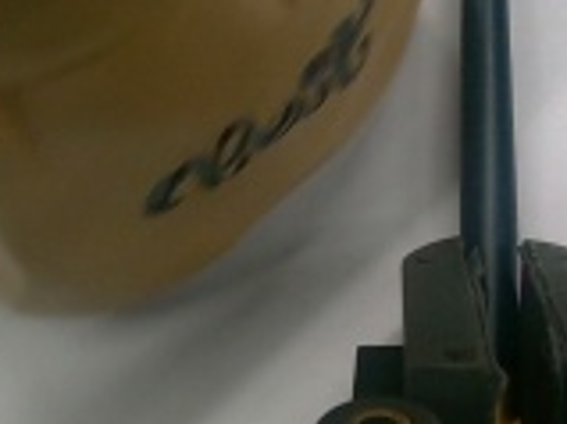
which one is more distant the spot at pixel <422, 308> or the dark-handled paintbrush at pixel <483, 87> The dark-handled paintbrush at pixel <483, 87>
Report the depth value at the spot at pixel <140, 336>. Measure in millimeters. 117 mm
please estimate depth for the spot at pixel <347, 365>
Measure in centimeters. 11.2 cm
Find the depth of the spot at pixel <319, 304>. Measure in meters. 0.115 m
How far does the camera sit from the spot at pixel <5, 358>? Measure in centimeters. 11.9 cm
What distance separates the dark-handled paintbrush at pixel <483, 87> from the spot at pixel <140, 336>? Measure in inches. 2.4 in
